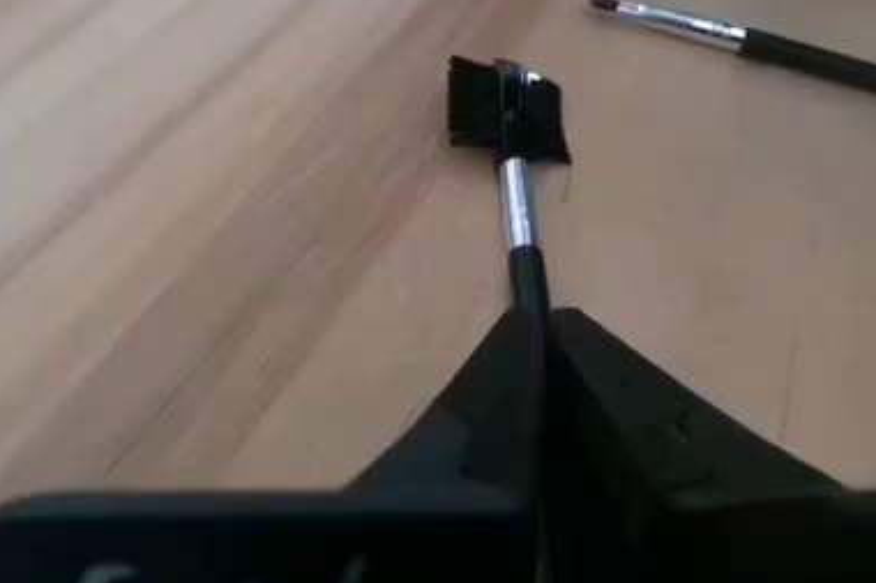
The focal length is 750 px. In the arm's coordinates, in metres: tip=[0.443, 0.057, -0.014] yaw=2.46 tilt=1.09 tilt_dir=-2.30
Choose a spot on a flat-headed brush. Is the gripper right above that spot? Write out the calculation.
Flat-headed brush: at (510, 164)
Where the gripper would land: (547, 348)
Error right in the image ≈ -0.007 m
Error up in the image ≈ 0.021 m
Image right, in the arm's axes = (cos(yaw), sin(yaw)) = (cos(2.46), sin(2.46)) = (-0.777, 0.630)
Image up, in the arm's axes = (-sin(yaw), cos(yaw)) = (-0.630, -0.777)
Move = error right × image right + error up × image up = -0.007 × (-0.777, 0.630) + 0.021 × (-0.630, -0.777) = (-0.008, -0.021) m
Target = tip + move = (0.443, 0.057) + (-0.008, -0.021) = (0.435, 0.036) m
Length of the move = √((-0.008)² + (-0.021)²) = 0.022 m
Lined up (within 0.02 m)? 0.022 ≥ 0.02, so no
